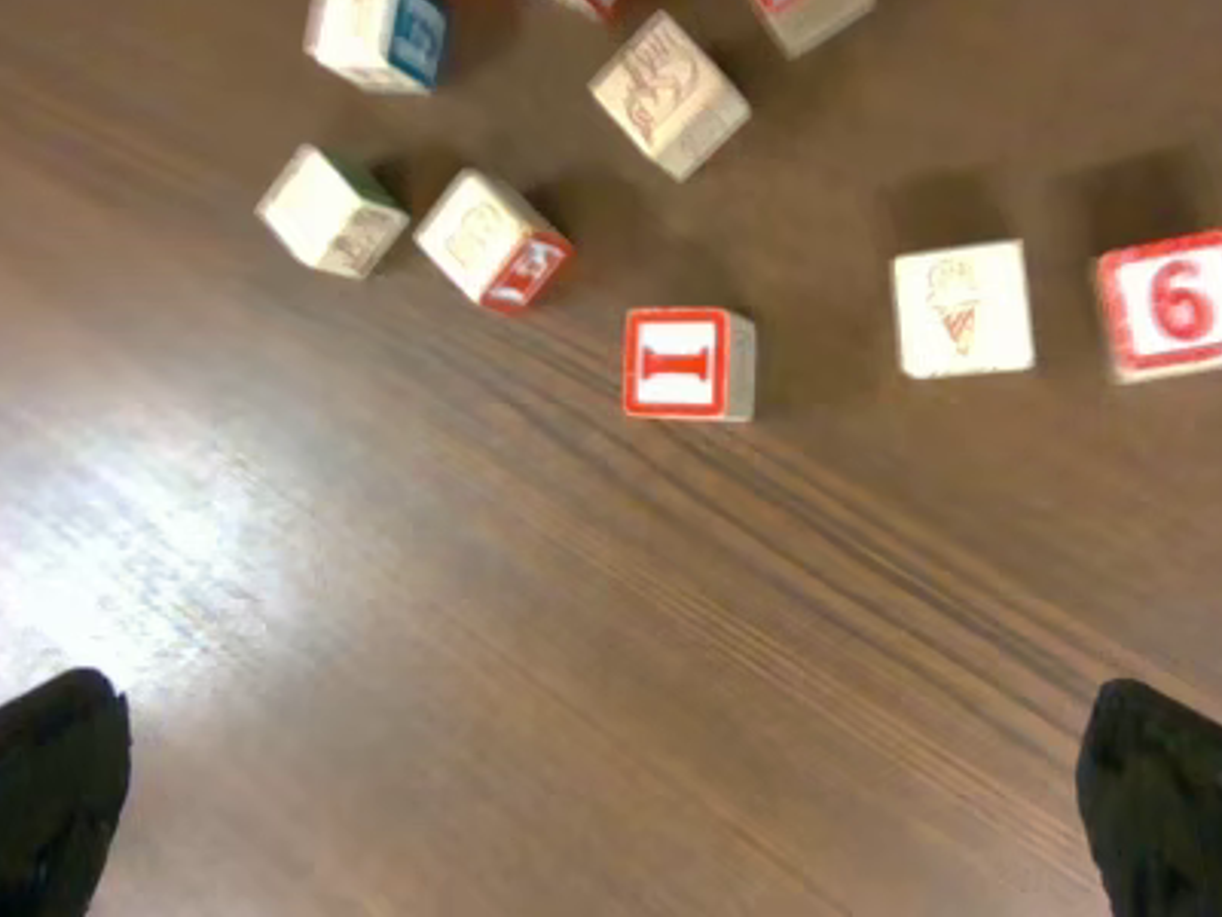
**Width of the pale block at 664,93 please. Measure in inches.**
1.6in

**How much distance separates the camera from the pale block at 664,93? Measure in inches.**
11.2in

